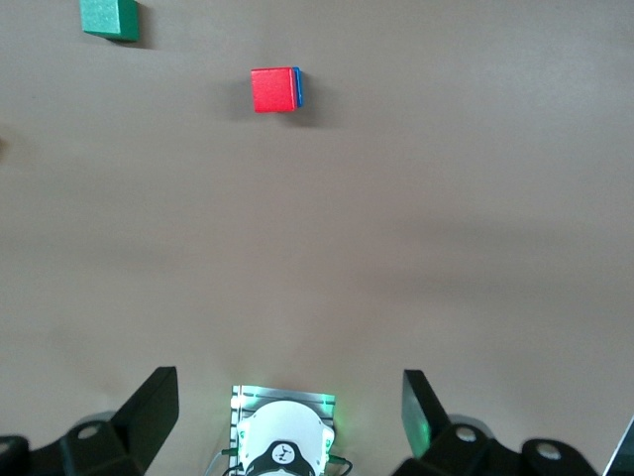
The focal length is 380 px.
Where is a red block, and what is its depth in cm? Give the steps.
Pixel: (273, 83)
Edges: (253, 91), (295, 88)
Size in pixels = sqrt((295 - 253)^2 + (91 - 88)^2) = 42 px
True size: about 5.1 cm
Depth = focal length * true size / size in pixels = 380 * 5.1 / 42 = 46.1 cm
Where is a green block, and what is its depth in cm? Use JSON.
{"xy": [106, 19], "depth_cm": 47.3}
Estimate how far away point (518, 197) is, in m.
0.592
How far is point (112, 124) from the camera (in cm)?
56.7
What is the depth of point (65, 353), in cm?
70.1
